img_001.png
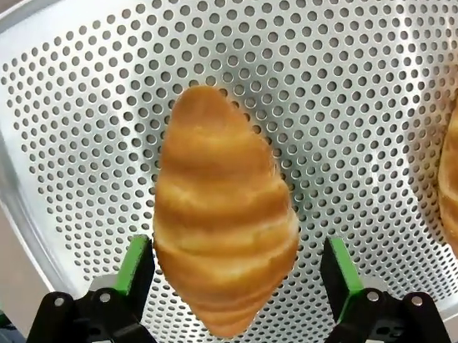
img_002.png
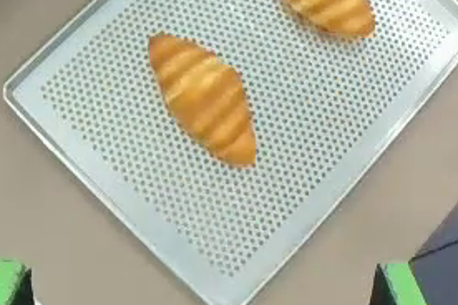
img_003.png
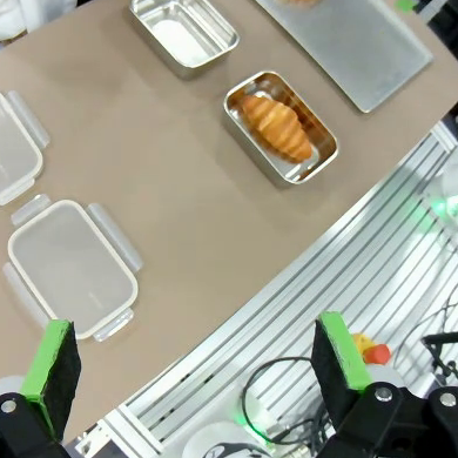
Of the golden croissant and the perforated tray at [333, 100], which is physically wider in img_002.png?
the perforated tray
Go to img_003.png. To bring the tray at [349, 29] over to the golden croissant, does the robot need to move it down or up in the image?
down
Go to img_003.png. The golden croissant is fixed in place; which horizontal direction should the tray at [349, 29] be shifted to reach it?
left
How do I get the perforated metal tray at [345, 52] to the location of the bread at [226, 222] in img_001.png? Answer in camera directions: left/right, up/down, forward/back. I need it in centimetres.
left 5.7 centimetres, down 7.6 centimetres, back 2.0 centimetres
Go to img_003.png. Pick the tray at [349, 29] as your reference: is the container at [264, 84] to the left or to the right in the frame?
left
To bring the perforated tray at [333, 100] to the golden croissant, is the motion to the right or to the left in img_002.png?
left
